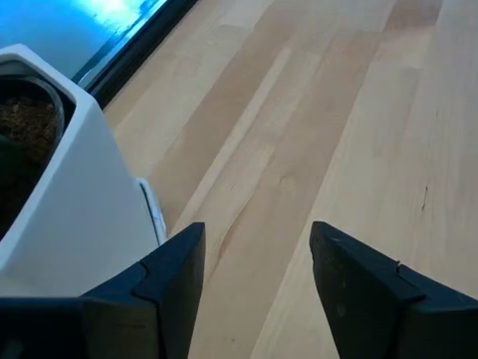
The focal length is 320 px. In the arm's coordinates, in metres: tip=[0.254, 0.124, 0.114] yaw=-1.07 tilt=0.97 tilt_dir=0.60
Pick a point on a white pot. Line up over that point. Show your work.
White pot: pixel (81, 234)
Going straight down, the gripper lands at: (274, 319)
Gap right in the image: about -0.080 m
Gap up in the image: about 0.016 m
Image right, in the arm's axes = (cos(yaw), sin(yaw)) = (cos(-1.07), sin(-1.07)) = (0.480, -0.877)
Image up, in the arm's axes = (-sin(yaw), cos(yaw)) = (0.877, 0.480)
Move = gap right * image right + gap up * image up = -0.080 * (0.480, -0.877) + 0.016 * (0.877, 0.480) = (-0.024, 0.078) m
Goal = tip + move = (0.254, 0.124) + (-0.024, 0.078) = (0.230, 0.202) m
Length of the move = sqrt((-0.024)^2 + 0.078^2) = 0.082 m
Already lined up (within 0.02 m)? 0.082 >= 0.02, so no
